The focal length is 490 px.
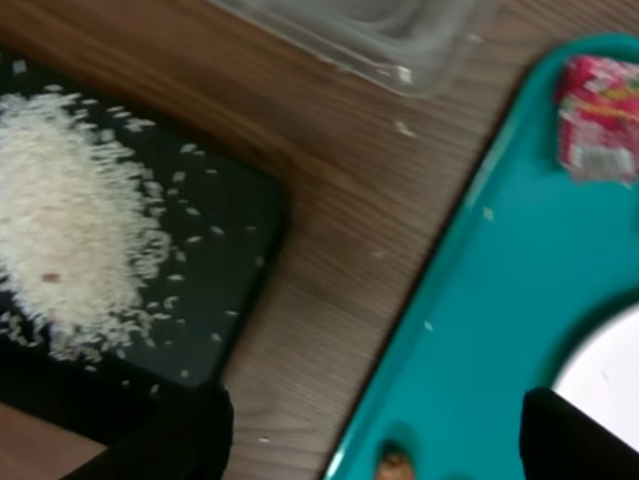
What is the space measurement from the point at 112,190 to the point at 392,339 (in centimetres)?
19.1

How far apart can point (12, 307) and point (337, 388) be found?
210 millimetres

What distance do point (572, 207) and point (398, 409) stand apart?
0.167 m

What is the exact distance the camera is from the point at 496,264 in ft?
0.933

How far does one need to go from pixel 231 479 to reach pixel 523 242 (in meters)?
0.251

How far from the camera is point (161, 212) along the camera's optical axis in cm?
30.1

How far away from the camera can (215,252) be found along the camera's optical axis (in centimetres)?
30.3

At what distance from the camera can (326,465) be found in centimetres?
32.9

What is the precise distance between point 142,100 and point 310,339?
17.3 cm

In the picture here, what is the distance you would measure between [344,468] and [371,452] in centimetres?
2.2

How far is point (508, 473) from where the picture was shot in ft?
1.019

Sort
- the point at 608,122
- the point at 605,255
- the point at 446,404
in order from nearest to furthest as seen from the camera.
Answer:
the point at 608,122, the point at 605,255, the point at 446,404

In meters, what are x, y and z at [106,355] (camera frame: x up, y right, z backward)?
(-0.074, -0.134, -0.326)

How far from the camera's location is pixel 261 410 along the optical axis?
12.83 inches

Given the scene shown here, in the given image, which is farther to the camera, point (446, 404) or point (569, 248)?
point (446, 404)

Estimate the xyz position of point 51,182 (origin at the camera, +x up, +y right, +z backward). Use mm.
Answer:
(34, -156, -303)

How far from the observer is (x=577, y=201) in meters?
0.270

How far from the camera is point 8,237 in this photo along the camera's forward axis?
0.315 meters

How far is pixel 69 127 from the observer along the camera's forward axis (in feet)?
0.973

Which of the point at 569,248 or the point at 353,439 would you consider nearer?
the point at 569,248

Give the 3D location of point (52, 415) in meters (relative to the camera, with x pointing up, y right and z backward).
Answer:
(-0.109, -0.165, -0.322)

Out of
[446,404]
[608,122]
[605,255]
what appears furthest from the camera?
[446,404]
